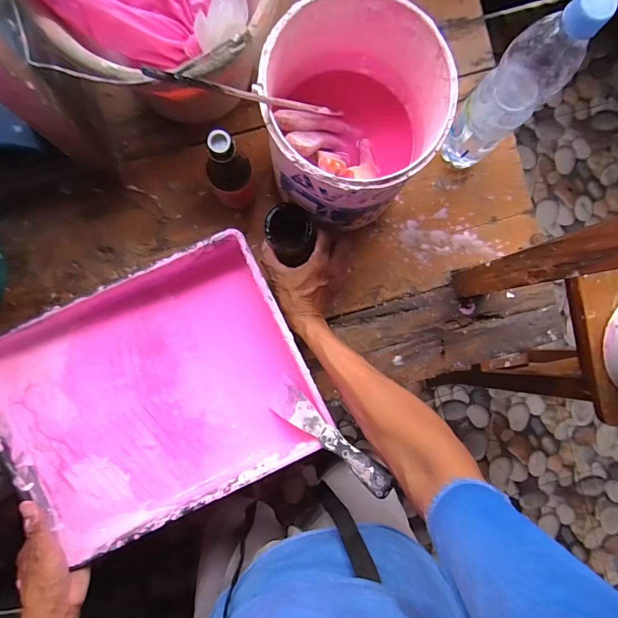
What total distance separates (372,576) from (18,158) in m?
0.649

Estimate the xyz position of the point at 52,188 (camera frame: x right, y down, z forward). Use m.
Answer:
(-0.343, -0.159, 0.529)

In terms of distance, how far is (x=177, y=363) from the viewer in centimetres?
48.6

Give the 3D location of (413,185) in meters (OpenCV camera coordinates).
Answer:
(0.148, -0.171, 0.545)

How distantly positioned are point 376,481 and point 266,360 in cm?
20.3

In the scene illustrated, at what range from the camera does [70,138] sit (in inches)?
16.86

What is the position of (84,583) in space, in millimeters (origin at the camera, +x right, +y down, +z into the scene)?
(-250, 307, 408)

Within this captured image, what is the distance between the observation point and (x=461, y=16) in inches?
22.11

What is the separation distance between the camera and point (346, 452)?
1.358 feet

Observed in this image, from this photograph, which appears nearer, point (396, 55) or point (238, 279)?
point (396, 55)

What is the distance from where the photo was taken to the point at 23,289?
1.703ft

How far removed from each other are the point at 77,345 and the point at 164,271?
149 mm

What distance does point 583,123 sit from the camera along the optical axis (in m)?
1.347

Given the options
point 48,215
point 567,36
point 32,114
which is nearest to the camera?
point 567,36

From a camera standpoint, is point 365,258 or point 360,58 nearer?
point 360,58

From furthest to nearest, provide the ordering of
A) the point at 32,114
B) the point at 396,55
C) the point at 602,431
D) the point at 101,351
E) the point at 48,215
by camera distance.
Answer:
the point at 602,431
the point at 48,215
the point at 101,351
the point at 396,55
the point at 32,114

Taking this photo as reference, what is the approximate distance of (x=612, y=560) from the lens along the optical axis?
130.0 cm

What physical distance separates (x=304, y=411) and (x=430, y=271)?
26.2 centimetres

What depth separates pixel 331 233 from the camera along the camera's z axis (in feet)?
1.613

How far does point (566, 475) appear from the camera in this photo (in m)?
1.288

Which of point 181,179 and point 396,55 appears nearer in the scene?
point 396,55

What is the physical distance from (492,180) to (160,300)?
19.19 inches

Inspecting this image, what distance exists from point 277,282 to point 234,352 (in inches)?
4.35
